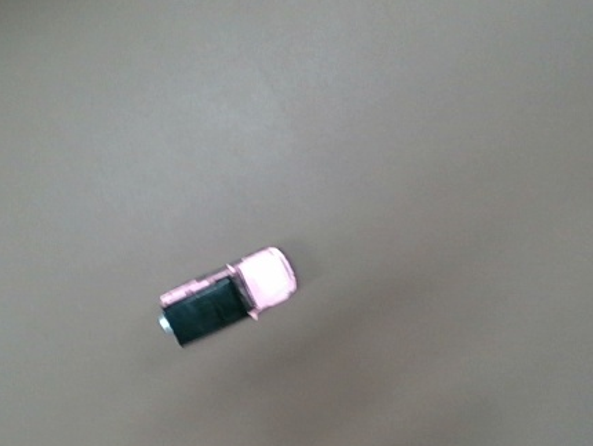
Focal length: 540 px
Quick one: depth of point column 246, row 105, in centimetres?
51.9cm
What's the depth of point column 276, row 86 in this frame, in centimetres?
51.9cm
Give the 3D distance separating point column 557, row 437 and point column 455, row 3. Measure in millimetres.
452mm
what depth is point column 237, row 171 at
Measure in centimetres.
52.3cm
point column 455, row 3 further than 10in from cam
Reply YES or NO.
YES
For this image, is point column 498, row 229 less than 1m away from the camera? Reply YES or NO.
YES
